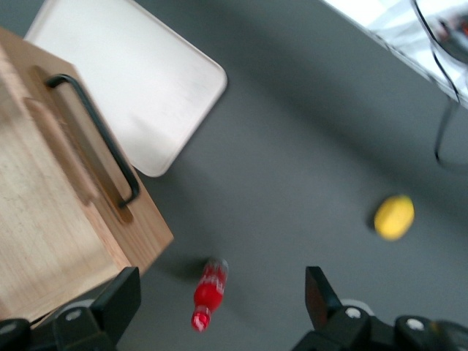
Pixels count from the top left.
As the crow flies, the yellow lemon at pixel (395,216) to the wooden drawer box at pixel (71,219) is 22 inches.
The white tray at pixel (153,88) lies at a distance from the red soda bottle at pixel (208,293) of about 16 inches.
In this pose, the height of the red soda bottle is 7 inches.
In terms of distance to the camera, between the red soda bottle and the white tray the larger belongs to the white tray.
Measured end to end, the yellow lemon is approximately 4 inches.
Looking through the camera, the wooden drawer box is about 15 inches away.
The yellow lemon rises 2 inches from the work surface.
